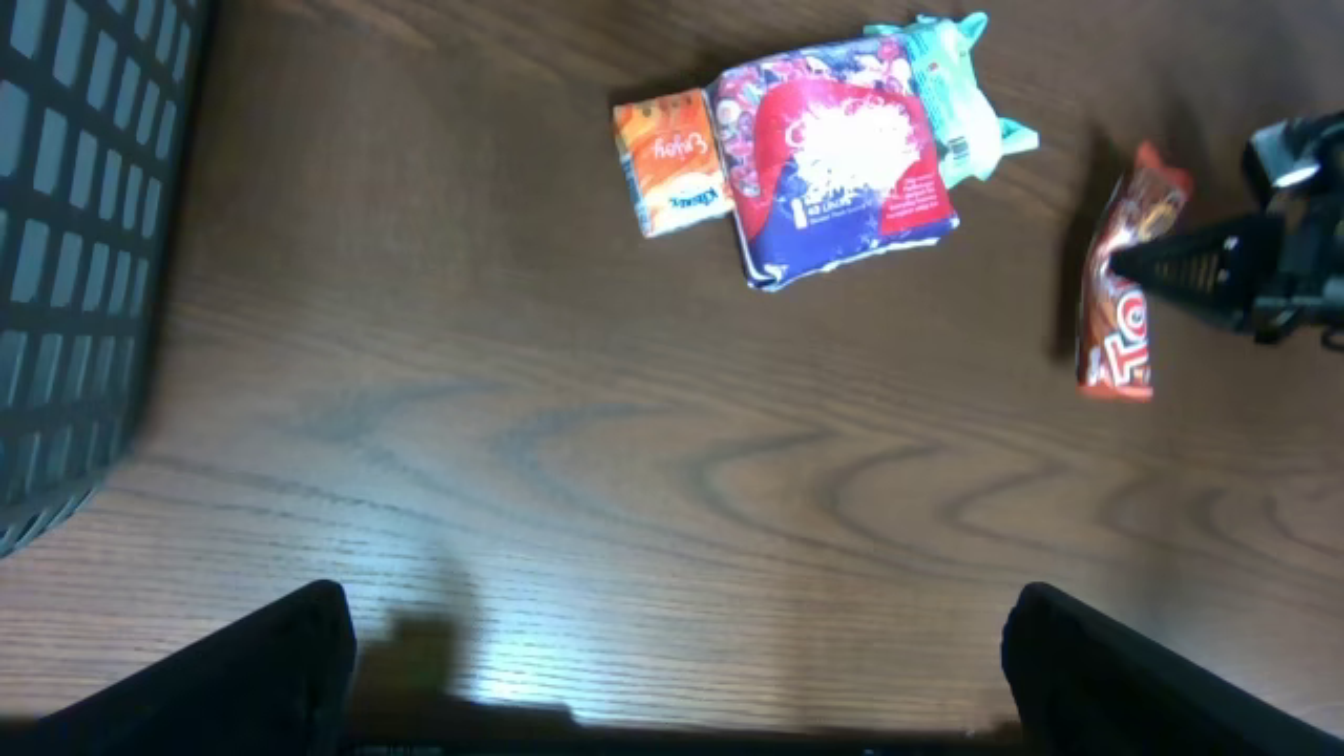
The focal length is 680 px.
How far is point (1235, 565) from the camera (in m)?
0.55
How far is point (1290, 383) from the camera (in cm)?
56.5
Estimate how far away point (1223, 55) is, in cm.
54.1
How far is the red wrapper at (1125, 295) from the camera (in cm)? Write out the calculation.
Actual size ≈ 18.5 cm
Endpoints: (1106, 397), (1154, 148)
Size in pixels = √((1154 - 1106)² + (397 - 148)²) = 254 px
Depth = focal length × actual size / size in pixels = 680 × 18.5 / 254 = 49.5 cm
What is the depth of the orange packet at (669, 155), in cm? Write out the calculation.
Actual size ≈ 7.3 cm
Endpoints: (655, 99), (687, 225)
Size in pixels = √((687 - 655)² + (225 - 99)²) = 130 px
Depth = focal length × actual size / size in pixels = 680 × 7.3 / 130 = 38.2 cm
